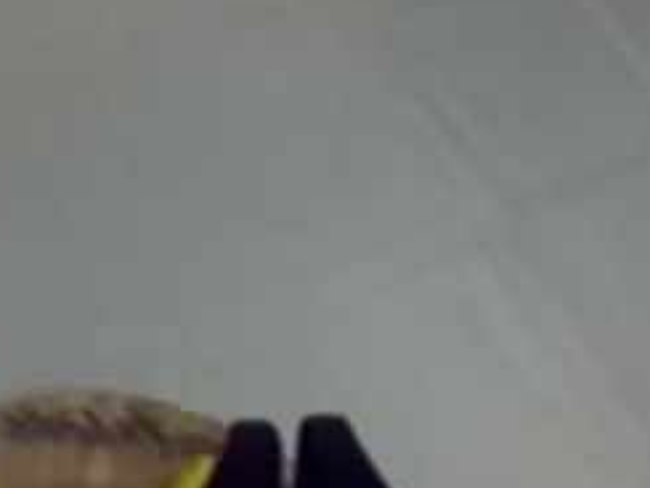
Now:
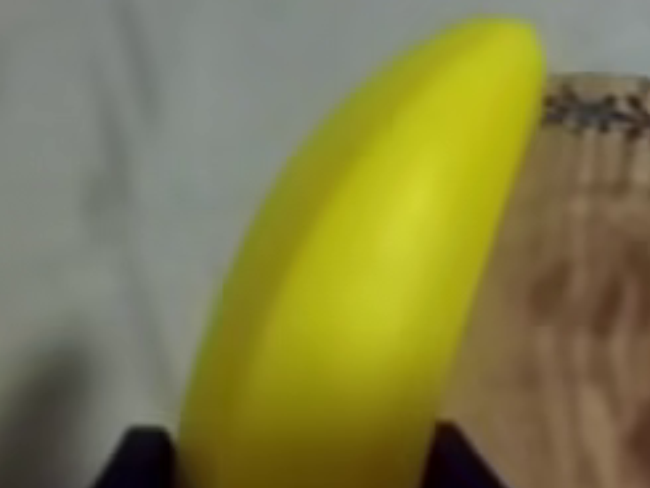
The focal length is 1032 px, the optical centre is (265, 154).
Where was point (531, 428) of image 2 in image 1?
out of view
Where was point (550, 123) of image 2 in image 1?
[7, 436]
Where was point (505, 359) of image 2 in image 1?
out of view
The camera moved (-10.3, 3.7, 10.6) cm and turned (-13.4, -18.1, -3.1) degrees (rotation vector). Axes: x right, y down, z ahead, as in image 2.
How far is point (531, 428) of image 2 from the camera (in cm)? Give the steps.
In image 1: out of view, so can't triangulate
Depth ≈ 43.6 cm
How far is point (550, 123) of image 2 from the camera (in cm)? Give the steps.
In image 1: (7, 436)
Lens distortion: too large to triangulate
Depth ≈ 48.7 cm
